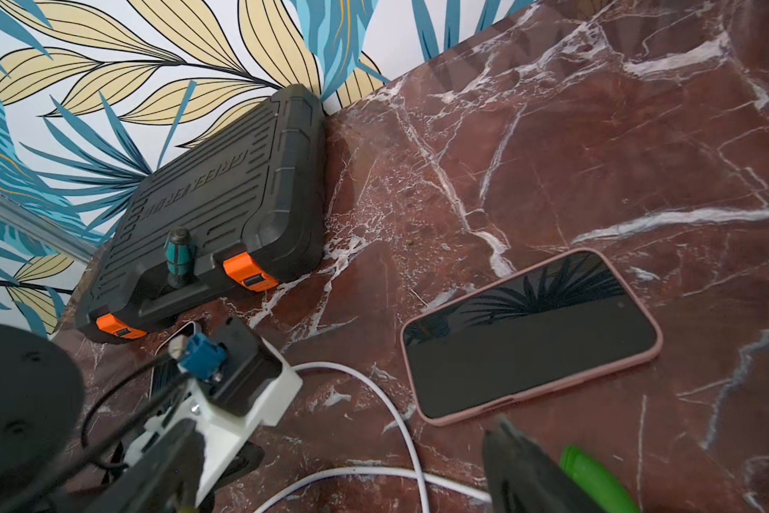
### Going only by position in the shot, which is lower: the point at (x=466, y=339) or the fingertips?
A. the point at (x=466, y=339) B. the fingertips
B

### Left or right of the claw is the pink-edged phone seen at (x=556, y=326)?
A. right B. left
A

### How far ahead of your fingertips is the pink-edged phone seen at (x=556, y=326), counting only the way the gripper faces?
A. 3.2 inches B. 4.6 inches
B

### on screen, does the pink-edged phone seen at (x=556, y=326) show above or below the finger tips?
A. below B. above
B

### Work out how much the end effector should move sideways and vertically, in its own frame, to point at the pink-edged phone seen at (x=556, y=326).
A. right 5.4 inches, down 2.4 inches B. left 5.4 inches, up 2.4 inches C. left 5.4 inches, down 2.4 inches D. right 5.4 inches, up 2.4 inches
A

